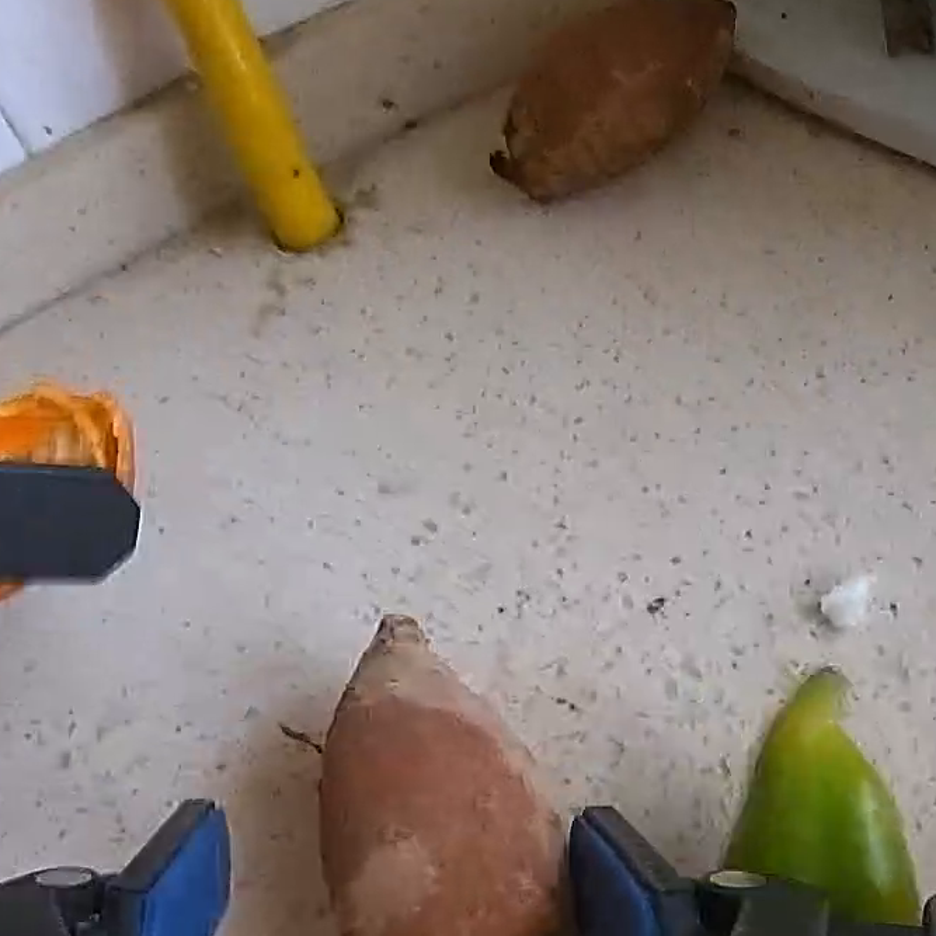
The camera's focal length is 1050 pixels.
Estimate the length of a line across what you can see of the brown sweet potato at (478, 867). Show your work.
Physical size ≈ 3.0 cm
Edges: (326, 892), (565, 854)
Size in the image = √((565 - 326)² + (892 - 854)²) = 242 px
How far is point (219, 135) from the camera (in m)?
0.256
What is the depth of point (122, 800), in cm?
17.0
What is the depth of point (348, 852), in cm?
12.5
